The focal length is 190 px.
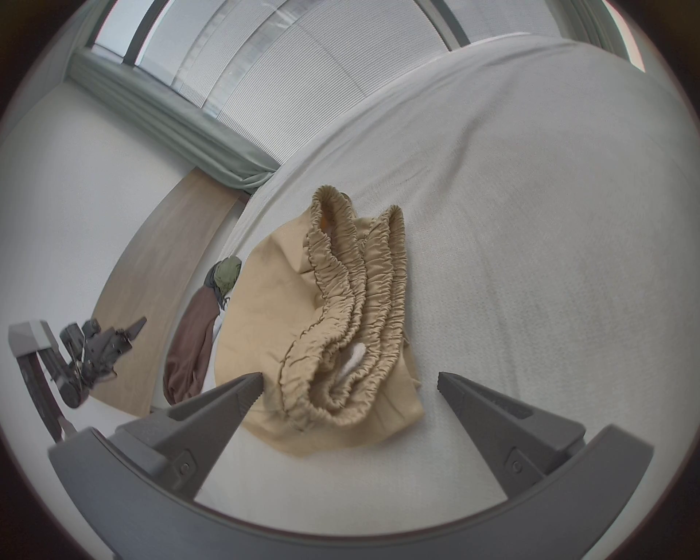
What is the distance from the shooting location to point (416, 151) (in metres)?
0.193

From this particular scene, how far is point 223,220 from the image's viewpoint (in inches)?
41.72

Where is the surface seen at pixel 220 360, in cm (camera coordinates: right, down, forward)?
(-12.2, 7.5, 15.0)

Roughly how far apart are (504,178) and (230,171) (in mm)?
1419

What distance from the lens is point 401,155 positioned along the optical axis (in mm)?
209

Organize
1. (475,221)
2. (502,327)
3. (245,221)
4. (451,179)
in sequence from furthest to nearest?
1. (245,221)
2. (451,179)
3. (475,221)
4. (502,327)

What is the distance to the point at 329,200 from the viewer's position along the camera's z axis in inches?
5.09

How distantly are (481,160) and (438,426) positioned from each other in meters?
0.197

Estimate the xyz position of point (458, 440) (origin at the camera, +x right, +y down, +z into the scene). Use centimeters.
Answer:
(5.3, 7.7, 6.6)

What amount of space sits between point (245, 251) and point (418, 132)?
511mm

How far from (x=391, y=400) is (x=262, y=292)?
16.6cm

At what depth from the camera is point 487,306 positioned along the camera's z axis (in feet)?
0.286

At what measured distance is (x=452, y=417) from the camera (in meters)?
0.074

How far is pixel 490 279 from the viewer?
9.1 cm

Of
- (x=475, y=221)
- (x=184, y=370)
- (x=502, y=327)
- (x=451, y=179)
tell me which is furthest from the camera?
(x=184, y=370)

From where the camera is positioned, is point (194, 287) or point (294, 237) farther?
point (194, 287)

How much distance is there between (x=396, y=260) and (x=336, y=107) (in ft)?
4.097

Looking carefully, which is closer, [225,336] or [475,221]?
[475,221]

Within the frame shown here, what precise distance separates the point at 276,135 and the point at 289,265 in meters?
1.321

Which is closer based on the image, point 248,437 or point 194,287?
point 248,437

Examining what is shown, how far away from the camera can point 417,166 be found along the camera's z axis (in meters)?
0.177

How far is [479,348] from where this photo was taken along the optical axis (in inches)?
3.19

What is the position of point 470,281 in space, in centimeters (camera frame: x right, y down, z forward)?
(7.1, 0.1, 9.9)
